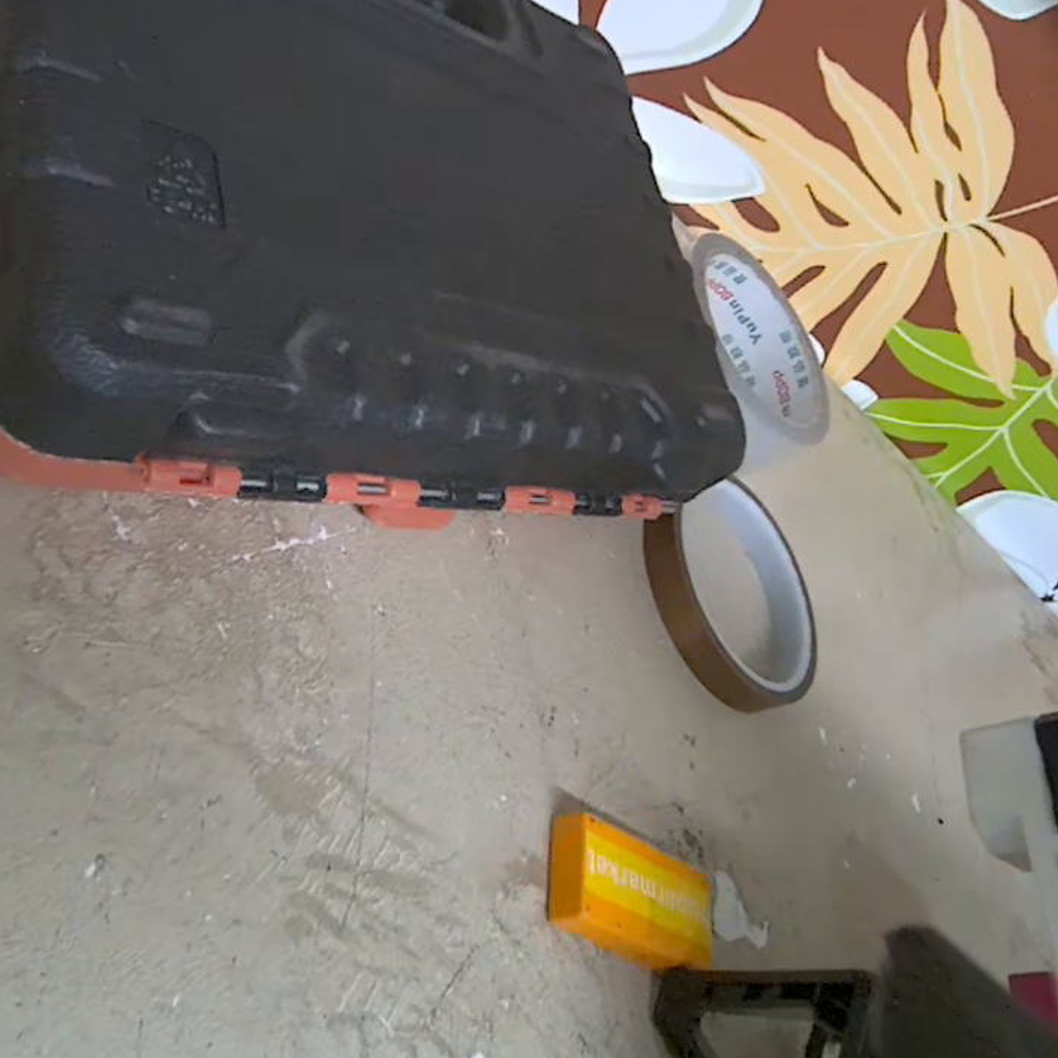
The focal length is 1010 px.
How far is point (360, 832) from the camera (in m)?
0.261
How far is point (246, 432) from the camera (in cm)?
22.4
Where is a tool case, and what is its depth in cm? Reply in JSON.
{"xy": [313, 264], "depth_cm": 24.7}
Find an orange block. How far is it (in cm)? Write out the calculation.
Position in the image: (622, 895)
Opposite edges: (606, 948), (651, 847)
Span in the image = sqrt((651 - 606)**2 + (948 - 847)**2) = 111 px
Actual span ~ 3.1 cm
Depth = focal length * actual span / span in the image = 1010 * 3.1 / 111 = 28.2 cm
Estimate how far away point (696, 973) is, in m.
0.291
